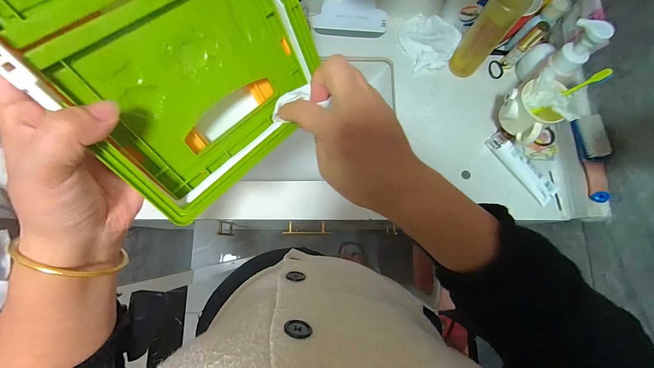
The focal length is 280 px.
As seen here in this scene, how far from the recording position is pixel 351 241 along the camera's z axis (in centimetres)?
133.2

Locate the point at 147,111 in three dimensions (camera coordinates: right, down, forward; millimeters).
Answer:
(-123, -49, 191)

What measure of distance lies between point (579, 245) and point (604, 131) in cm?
23.4

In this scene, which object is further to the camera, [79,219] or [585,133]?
[585,133]

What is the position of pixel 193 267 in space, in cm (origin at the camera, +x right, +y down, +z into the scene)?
(-64.0, 40.3, 134.0)

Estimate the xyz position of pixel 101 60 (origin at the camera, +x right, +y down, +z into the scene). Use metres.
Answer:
(-0.135, -0.074, 0.167)

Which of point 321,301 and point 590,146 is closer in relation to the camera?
point 321,301

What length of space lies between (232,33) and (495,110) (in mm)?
605

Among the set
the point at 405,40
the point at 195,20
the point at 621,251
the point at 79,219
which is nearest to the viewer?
the point at 79,219

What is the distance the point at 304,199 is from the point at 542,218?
0.499m

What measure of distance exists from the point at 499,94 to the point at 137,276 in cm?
120.1

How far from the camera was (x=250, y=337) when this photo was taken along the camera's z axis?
0.671ft

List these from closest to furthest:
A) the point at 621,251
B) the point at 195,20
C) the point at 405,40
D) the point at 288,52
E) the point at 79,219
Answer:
the point at 79,219 → the point at 195,20 → the point at 288,52 → the point at 621,251 → the point at 405,40

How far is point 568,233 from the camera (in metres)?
0.608

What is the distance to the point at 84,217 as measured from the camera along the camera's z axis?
0.547ft

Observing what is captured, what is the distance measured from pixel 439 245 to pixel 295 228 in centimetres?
78.7

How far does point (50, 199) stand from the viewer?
0.149 m

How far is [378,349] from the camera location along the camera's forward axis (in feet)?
0.629

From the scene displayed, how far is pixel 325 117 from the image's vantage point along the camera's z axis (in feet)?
0.659

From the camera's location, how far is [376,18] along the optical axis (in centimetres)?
63.3

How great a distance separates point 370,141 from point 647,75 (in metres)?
0.625

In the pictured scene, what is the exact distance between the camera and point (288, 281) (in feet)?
0.960
